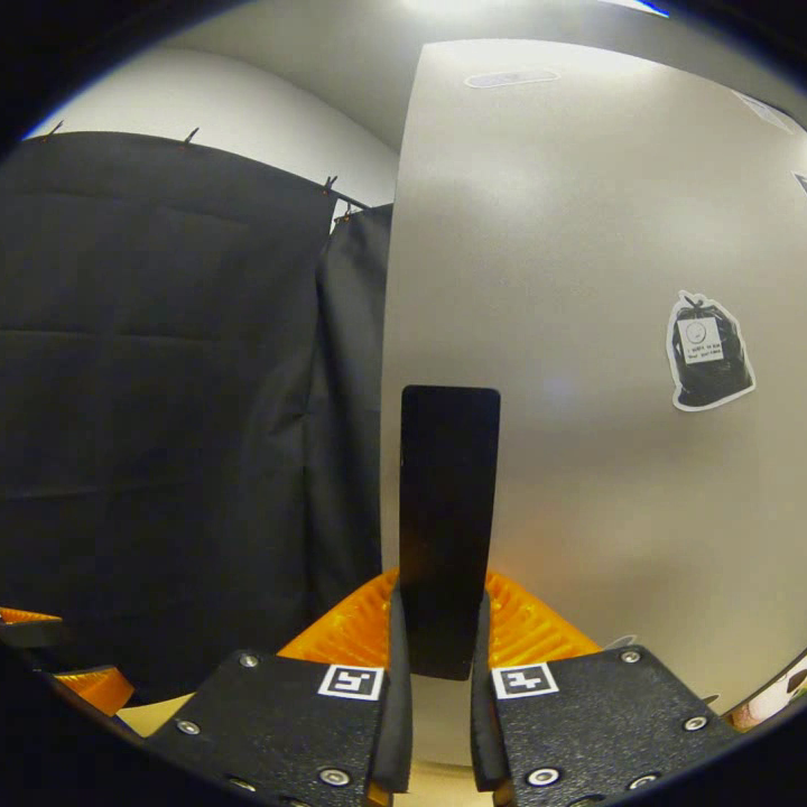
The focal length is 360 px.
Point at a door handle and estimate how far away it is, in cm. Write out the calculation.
Location: (448, 527)
Edges: (399, 531), (491, 535)
Apparent span = √((491 − 399)² + (535 − 531)²) = 92 px
Real span ≈ 3.0 cm
Depth = focal length × real span / apparent span = 360 × 3.0 / 92 = 11.7 cm
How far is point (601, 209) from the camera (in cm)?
12.6
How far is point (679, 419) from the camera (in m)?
0.12
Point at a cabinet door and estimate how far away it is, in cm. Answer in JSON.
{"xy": [615, 336], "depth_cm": 12.9}
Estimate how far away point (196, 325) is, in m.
0.67
